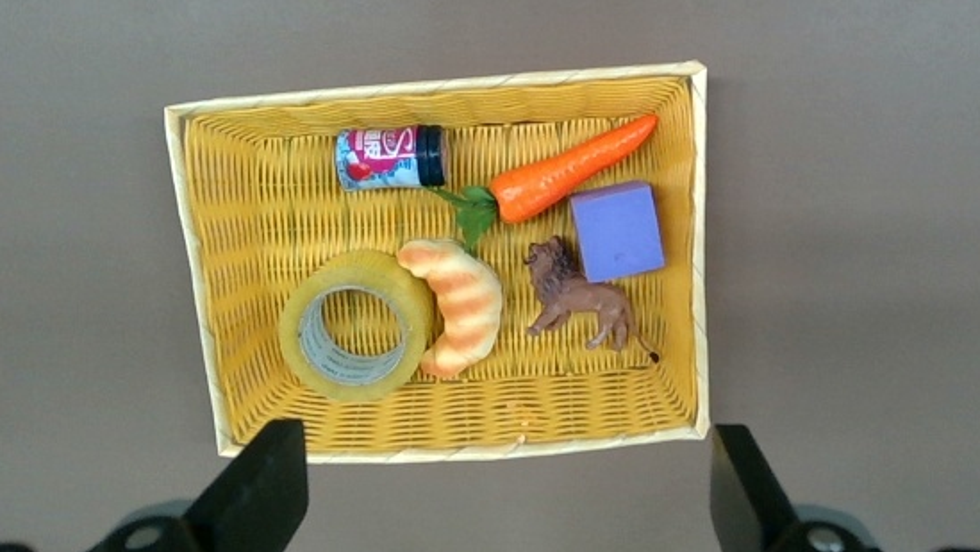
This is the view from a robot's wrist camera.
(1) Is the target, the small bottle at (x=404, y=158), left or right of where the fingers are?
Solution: left
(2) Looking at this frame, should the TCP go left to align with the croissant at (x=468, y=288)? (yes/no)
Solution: Yes
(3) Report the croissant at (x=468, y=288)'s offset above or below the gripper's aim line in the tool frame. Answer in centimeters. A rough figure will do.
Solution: 6 down
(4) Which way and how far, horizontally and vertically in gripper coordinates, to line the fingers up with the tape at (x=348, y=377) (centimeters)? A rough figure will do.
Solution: 15 left, 13 down
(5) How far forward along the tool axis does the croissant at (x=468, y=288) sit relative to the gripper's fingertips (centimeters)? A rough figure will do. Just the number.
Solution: 37
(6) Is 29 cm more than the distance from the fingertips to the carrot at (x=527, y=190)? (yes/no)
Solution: No
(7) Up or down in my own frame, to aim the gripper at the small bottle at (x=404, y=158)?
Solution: up
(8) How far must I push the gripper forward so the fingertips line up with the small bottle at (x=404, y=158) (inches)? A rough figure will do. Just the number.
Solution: 14
